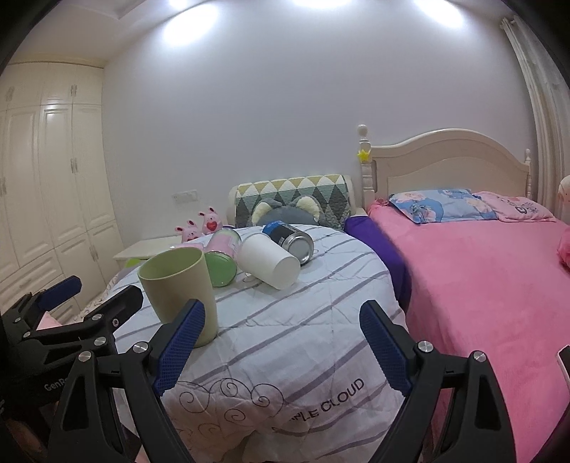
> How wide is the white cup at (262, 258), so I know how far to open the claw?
5.7 cm
